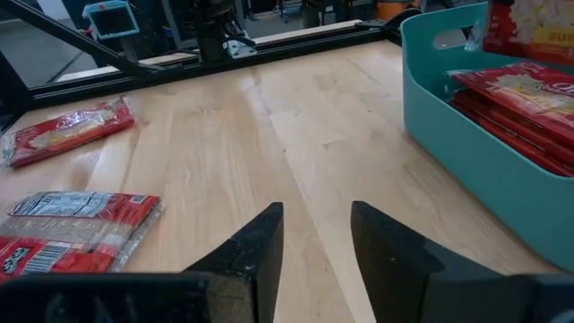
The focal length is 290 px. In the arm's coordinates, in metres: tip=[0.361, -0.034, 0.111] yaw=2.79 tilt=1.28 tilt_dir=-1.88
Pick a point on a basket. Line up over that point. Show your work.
Basket: at (526, 196)
Spot straight below the gripper: below the image
Offset right in the image ~ 0.143 m
Offset up in the image ~ 0.066 m
Image right, in the arm's axes = (cos(yaw), sin(yaw)) = (cos(2.79), sin(2.79)) = (-0.939, 0.344)
Image up, in the arm's axes = (-sin(yaw), cos(yaw)) = (-0.344, -0.939)
Move = offset right * image right + offset up * image up = 0.143 * (-0.939, 0.344) + 0.066 * (-0.344, -0.939) = (-0.157, -0.013) m
Target = tip + move = (0.361, -0.034) + (-0.157, -0.013) = (0.204, -0.047) m
Length of the move = sqrt((-0.157)**2 + (-0.013)**2) = 0.158 m
Already lined up (within 0.02 m)? 0.158 >= 0.02, so no
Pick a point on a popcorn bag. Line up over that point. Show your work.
Popcorn bag: at (73, 231)
Spot straight below the gripper: below the image
Offset right in the image ~ -0.221 m
Offset up in the image ~ 0.091 m
Image right, in the arm's axes = (cos(yaw), sin(yaw)) = (cos(2.79), sin(2.79)) = (-0.939, 0.344)
Image up, in the arm's axes = (-sin(yaw), cos(yaw)) = (-0.344, -0.939)
Move = offset right * image right + offset up * image up = -0.221 * (-0.939, 0.344) + 0.091 * (-0.344, -0.939) = (0.176, -0.161) m
Target = tip + move = (0.361, -0.034) + (0.176, -0.161) = (0.537, -0.195) m
Length of the move = sqrt(0.176**2 + (-0.161)**2) = 0.239 m
Already lined up (within 0.02 m)? 0.239 >= 0.02, so no
